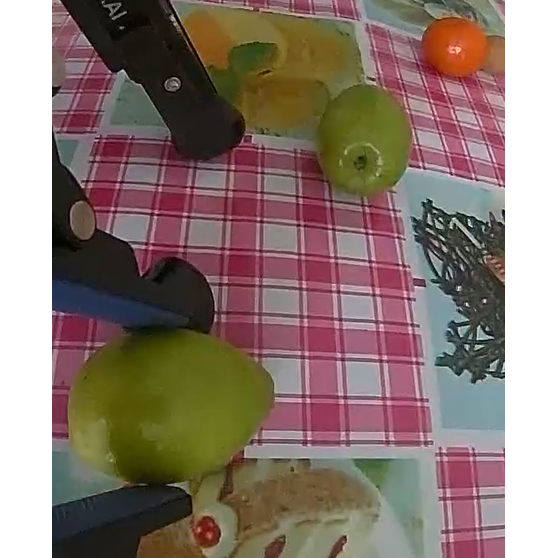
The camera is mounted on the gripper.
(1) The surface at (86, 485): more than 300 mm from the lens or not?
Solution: No
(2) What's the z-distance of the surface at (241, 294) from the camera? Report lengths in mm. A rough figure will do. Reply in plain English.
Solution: 167 mm, roughly.
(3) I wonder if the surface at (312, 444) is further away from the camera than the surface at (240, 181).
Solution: No
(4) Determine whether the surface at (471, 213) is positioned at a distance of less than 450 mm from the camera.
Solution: Yes
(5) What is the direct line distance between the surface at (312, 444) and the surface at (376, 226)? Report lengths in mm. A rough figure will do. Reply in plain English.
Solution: Somewhere around 89 mm.
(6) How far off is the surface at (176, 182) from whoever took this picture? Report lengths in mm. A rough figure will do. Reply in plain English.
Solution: Somewhere near 187 mm.
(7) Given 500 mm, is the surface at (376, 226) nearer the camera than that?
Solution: Yes
